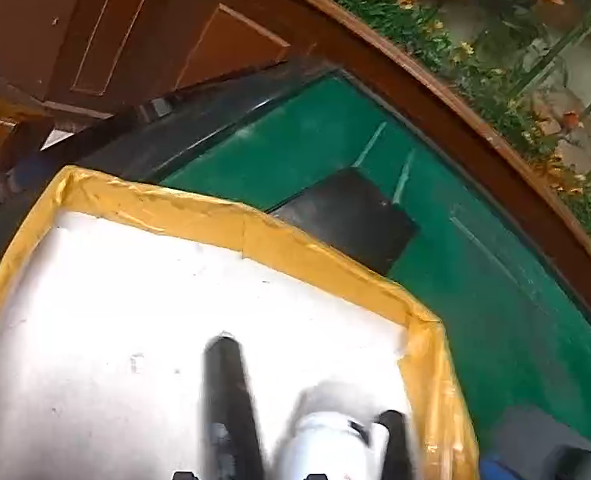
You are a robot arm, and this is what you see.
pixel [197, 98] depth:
33 centimetres
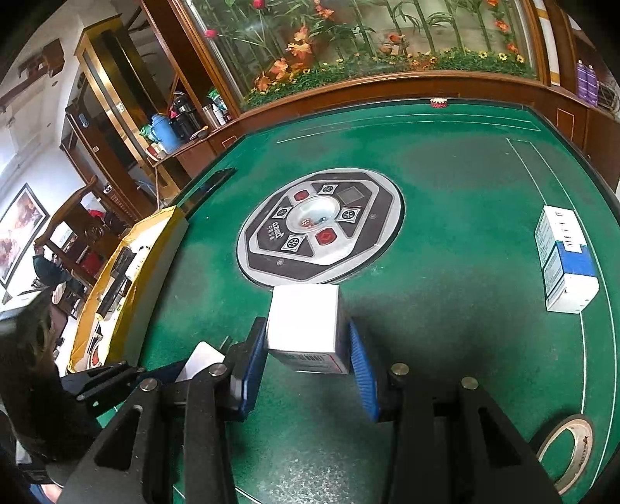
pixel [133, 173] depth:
281 centimetres
